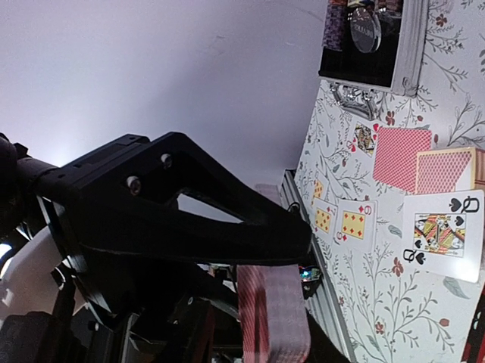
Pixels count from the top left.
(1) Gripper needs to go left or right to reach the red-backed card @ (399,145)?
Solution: The answer is right.
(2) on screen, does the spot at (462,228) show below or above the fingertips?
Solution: In the image, the spot at (462,228) is above the fingertips.
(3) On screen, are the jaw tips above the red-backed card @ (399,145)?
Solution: No.
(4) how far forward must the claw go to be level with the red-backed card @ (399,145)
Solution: 6.7in or so.
